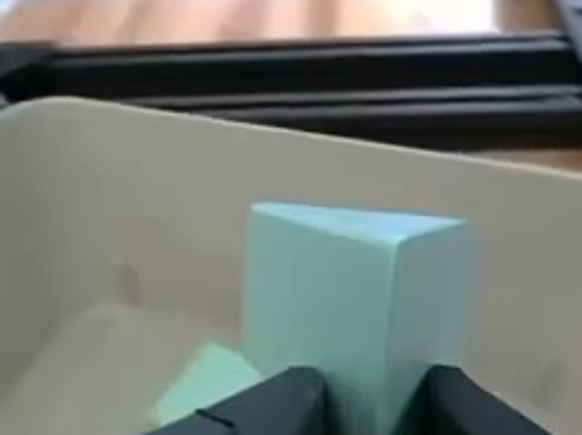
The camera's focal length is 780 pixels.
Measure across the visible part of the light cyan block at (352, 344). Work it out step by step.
Real size ≈ 3.1 cm
Edge pixels: (243, 336), (457, 352)
Size in pixels = √((457 - 243)² + (352 - 336)²) = 215 px
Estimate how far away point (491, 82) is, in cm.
36.7
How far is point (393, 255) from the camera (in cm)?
9.2
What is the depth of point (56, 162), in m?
0.247
